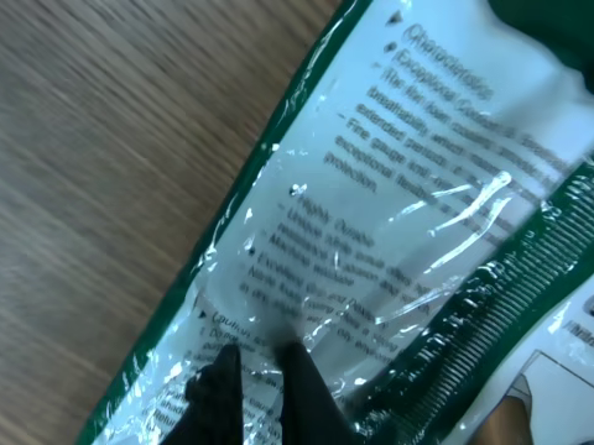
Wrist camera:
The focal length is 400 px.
the point at column 323, row 207 distance to camera - 8.0 cm
the point at column 503, row 174 distance to camera - 8.1 cm
the point at column 342, row 174 distance to camera - 7.9 cm
the point at column 229, row 139 distance to camera - 8.8 cm
the point at column 342, row 355 distance to camera - 9.0 cm
the point at column 323, row 89 distance to camera - 7.5 cm
range to the point at column 538, row 207 - 8.2 cm
distance the point at column 323, row 89 to the point at column 342, row 174 - 1.6 cm
